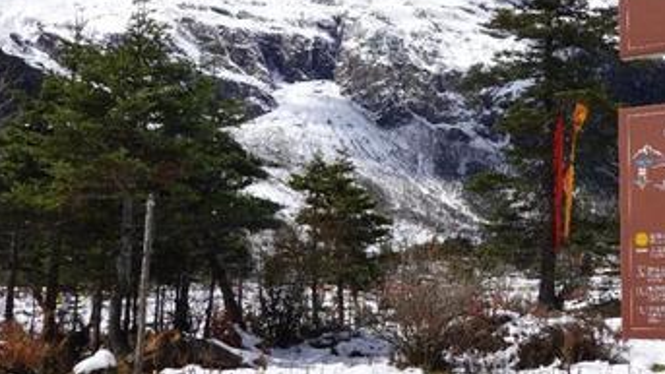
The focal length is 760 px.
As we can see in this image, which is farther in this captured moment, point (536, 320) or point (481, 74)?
point (481, 74)

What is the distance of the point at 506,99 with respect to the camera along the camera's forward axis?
21.3 metres

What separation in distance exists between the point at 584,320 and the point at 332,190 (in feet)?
47.7

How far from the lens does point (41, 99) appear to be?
771 inches

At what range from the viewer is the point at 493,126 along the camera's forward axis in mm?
21536

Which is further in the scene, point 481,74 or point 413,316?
point 481,74

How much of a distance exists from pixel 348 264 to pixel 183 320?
5.99 metres

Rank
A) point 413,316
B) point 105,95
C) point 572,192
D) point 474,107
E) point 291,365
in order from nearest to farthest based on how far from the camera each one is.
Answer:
1. point 413,316
2. point 291,365
3. point 105,95
4. point 572,192
5. point 474,107

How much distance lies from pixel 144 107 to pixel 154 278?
6.11 meters

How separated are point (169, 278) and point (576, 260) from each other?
422 inches

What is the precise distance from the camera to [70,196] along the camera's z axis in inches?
605

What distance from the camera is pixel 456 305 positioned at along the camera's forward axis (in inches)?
440

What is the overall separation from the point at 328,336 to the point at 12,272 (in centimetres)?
838

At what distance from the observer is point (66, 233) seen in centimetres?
1791

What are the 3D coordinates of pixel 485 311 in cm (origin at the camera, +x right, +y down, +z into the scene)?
(250, 203, 1227)

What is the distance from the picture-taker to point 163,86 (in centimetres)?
1598

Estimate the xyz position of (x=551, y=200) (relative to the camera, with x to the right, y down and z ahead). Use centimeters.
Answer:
(593, 37, 2013)

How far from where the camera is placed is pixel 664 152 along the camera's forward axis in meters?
4.65

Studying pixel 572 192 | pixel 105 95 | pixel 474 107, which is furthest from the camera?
pixel 474 107

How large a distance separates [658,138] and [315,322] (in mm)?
15795

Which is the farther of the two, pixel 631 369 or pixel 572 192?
pixel 572 192

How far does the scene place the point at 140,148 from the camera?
609 inches

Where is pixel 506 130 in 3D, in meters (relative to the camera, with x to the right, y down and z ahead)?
(4.76, -1.53, 20.37)
